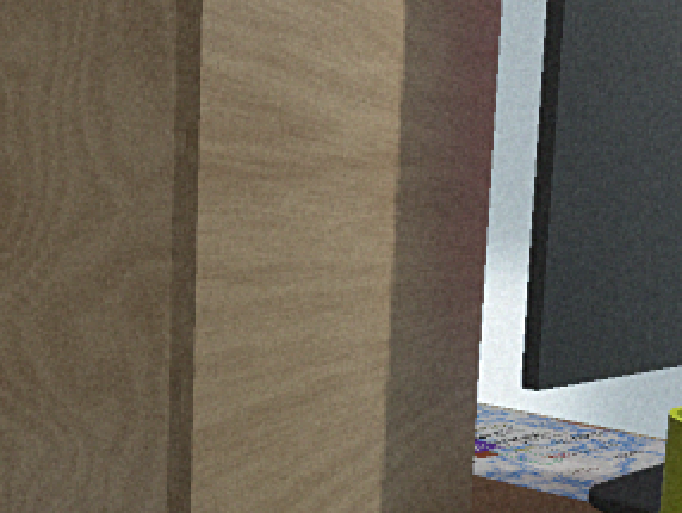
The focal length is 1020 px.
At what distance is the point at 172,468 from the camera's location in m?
0.241

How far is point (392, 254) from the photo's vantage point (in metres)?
0.374

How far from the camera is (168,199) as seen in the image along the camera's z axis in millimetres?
237

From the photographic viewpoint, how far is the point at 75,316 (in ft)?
0.811

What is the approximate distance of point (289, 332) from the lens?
0.293 metres
